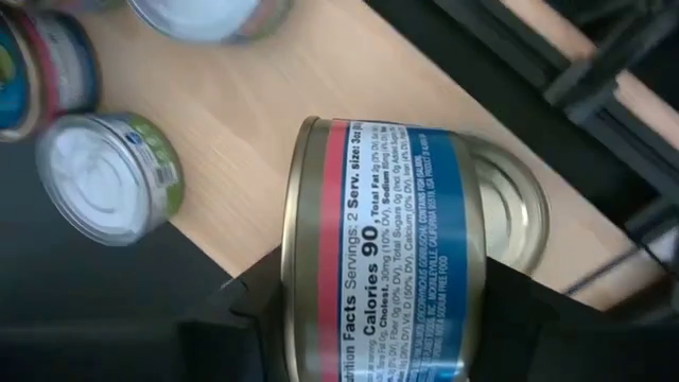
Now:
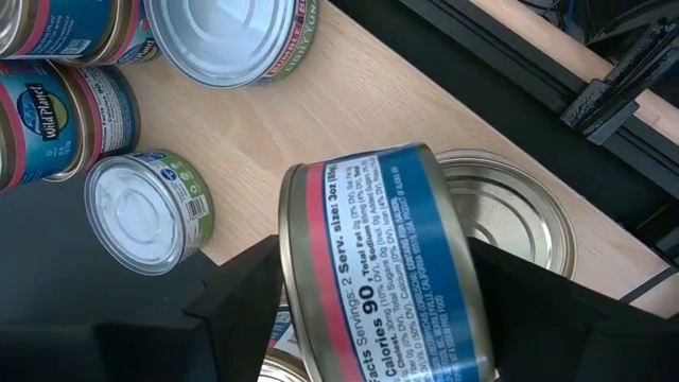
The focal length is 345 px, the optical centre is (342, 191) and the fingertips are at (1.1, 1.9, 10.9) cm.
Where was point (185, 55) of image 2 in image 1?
[153, 7]
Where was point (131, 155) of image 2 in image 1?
[91, 115]
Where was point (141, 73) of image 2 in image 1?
[102, 24]
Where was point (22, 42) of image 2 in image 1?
out of view
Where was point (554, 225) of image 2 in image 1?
[532, 206]
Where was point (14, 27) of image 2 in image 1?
out of view
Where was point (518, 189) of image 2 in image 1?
[503, 170]
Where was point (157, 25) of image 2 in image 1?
out of view
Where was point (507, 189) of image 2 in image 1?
[494, 170]
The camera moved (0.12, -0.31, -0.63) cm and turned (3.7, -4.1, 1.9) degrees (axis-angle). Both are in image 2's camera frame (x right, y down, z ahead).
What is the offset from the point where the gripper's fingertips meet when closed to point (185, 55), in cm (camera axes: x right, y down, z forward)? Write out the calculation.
Same point in image 1: (153, 7)
Lens distortion: small
Corrected for the turn = (153, 7) rotated by (-3.7, 4.1, -1.9) degrees = (184, 46)
Shift in y = 46 - 55 = -9 px, too small to triangulate
Depth by eye ≈ 17.6 cm
Right of the camera = (x - centre x) * depth / focal length = (185 - 342) * 17.6 / 345 = -8.0 cm
Down from the camera = (y - centre y) * depth / focal length = (55 - 191) * 17.6 / 345 = -6.9 cm
Offset = (right, down, depth) - fingertips = (-8.0, -6.9, 17.6) - (1.1, 1.9, 10.9) = (-9.1, -8.8, 6.7) cm
Between the fingers? no
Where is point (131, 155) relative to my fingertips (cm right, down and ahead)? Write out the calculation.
Same point in image 1: (91, 115)
Lens distortion: small
Corrected for the turn = (91, 115) rotated by (-3.7, 4.1, -1.9) degrees = (128, 149)
Shift in y = 149 - 155 = -6 px, too small to triangulate
Depth by eye ≈ 22.2 cm
Right of the camera = (x - centre x) * depth / focal length = (131 - 342) * 22.2 / 345 = -13.6 cm
Down from the camera = (y - centre y) * depth / focal length = (155 - 191) * 22.2 / 345 = -2.3 cm
Offset = (right, down, depth) - fingertips = (-13.6, -2.3, 22.2) - (1.1, 1.9, 10.9) = (-14.7, -4.2, 11.3) cm
Between the fingers? no
